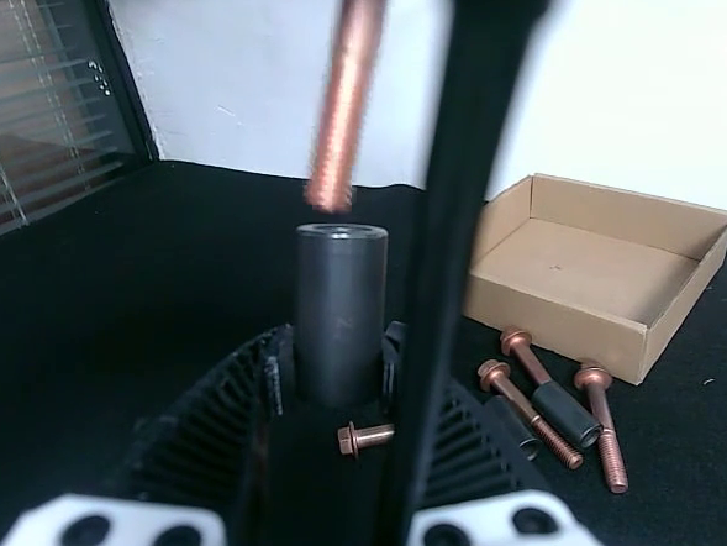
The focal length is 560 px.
Q1. depth from camera for pixel [653, 491]
[A] 0.149 metres
[B] 0.247 metres
A1. [B] 0.247 metres

Q2. I'm wondering how far pixel [252, 310] is from the dark sleeve located at [341, 308].
[A] 0.147 metres
[B] 0.290 metres
[C] 0.074 metres
A2. [B] 0.290 metres

Q3. Now find how far pixel [299, 59] is from pixel [575, 331].
[A] 2.149 metres
[B] 0.670 metres
[C] 0.374 metres
[D] 1.200 metres
A3. [C] 0.374 metres

Q4. Estimate the camera's range to pixel [212, 204].
[A] 0.576 metres
[B] 1.197 metres
[C] 0.277 metres
A4. [A] 0.576 metres

Q5. pixel [252, 310] further than 0.52 metres from cam
[A] No
[B] Yes
A5. [A] No

